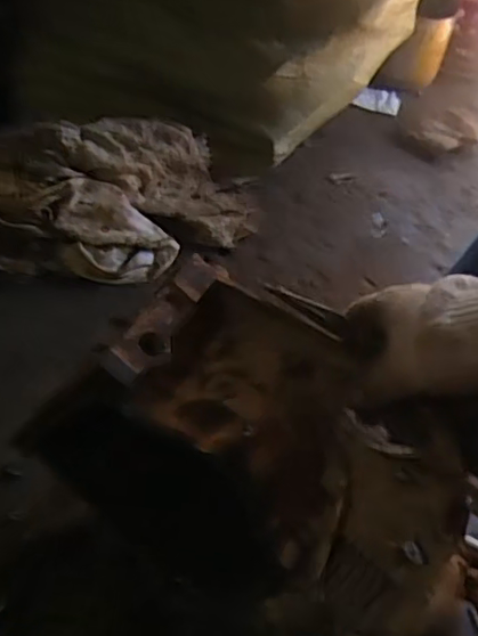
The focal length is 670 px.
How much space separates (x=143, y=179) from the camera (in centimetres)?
91.4

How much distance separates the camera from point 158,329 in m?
0.412

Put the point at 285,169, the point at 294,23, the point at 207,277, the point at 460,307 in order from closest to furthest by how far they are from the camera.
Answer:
the point at 460,307, the point at 207,277, the point at 294,23, the point at 285,169

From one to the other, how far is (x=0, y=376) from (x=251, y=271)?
347 millimetres

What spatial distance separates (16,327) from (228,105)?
44.0cm

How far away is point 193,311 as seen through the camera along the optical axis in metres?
0.432

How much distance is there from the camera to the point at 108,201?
0.866 metres

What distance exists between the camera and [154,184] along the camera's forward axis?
926 mm

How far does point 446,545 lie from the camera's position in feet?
1.664

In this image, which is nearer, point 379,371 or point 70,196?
point 379,371

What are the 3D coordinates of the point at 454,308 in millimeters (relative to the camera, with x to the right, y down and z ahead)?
(119, -5, 371)

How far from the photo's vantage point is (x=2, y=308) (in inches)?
31.80

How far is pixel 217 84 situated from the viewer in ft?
3.138

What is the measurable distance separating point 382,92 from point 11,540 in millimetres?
994

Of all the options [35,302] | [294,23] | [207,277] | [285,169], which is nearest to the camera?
[207,277]

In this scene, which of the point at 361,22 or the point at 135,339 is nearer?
the point at 135,339

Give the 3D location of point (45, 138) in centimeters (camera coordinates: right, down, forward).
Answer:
(-25.2, -23.3, 87.2)

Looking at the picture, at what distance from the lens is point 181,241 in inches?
35.84

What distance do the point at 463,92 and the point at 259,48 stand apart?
1.631 ft

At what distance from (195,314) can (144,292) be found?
1.496 ft

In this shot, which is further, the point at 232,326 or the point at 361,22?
the point at 361,22

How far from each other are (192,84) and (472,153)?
19.76 inches

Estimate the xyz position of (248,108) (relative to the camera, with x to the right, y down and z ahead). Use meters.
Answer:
(0.013, -0.302, 0.969)
